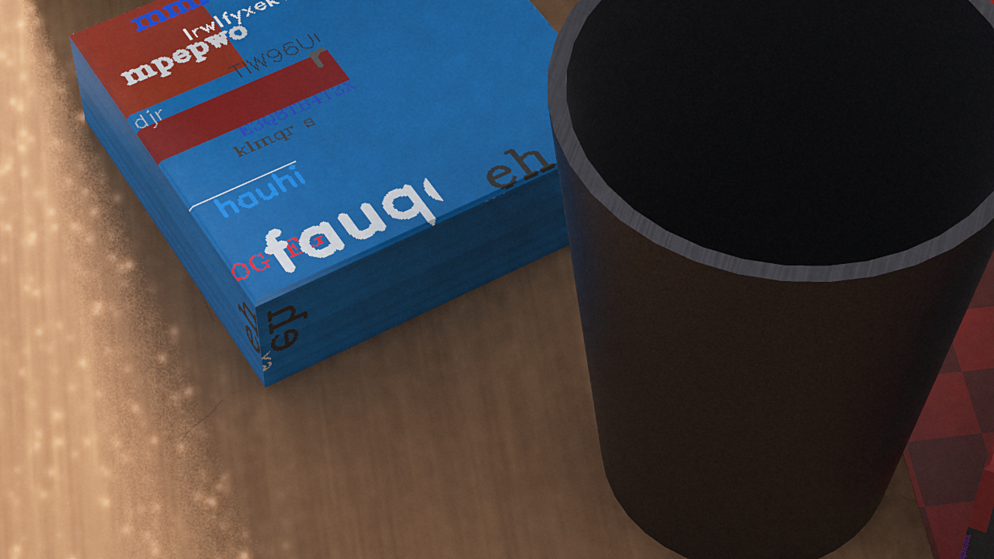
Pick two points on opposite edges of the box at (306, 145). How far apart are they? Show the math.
True span ≈ 8.8 cm
Edge pixels: (152, 218), (554, 29)
Apparent span = sqrt((554 - 152)^2 + (218 - 29)^2) = 444 px
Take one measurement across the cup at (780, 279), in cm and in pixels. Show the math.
True span ≈ 6.5 cm
Edge pixels: (575, 279), (980, 279)
Apparent span = 980 - 575 = 405 px
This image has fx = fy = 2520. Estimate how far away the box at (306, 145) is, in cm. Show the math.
Depth = focal length * true span / apparent span = 2520 * 8.8 / 444 = 49.9 cm
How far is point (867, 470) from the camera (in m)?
0.432
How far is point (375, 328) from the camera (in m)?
0.485
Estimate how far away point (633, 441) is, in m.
0.434
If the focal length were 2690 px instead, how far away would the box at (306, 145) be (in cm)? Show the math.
Depth = focal length * true span / apparent span = 2690 * 8.8 / 444 = 53.3 cm
